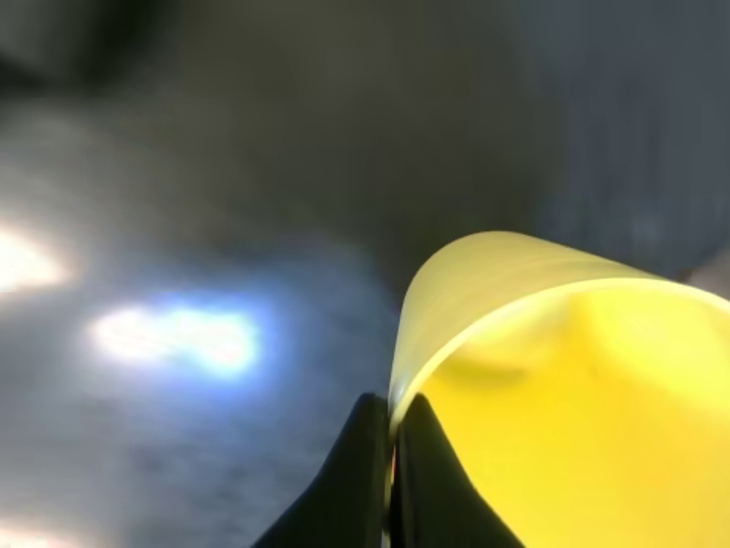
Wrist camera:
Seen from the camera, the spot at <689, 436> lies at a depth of 122 mm.
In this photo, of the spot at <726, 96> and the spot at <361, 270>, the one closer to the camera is the spot at <361, 270>.
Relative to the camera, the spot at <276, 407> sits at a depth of 187 mm.
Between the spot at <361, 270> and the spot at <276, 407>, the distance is 61 mm.
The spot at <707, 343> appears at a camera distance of 113 mm.
